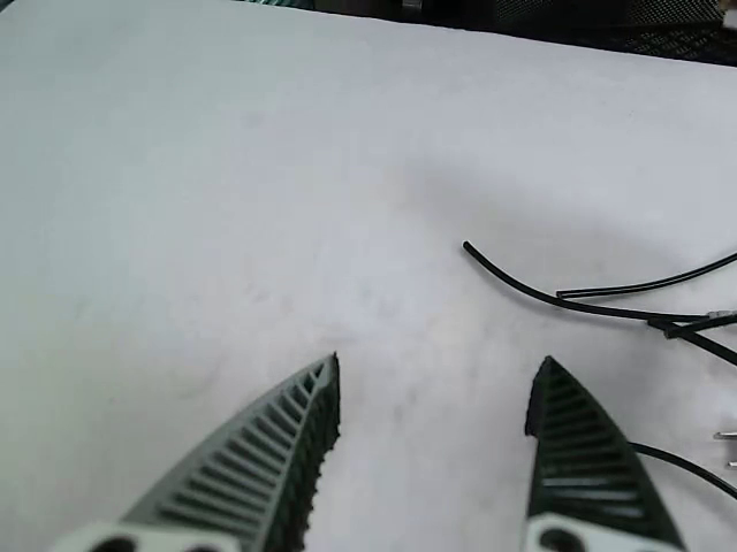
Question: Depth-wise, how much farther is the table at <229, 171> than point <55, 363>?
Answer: 5.8 centimetres behind.

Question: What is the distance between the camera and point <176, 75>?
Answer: Estimated at 32.3 centimetres.

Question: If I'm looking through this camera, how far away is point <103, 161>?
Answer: 28.6 centimetres.

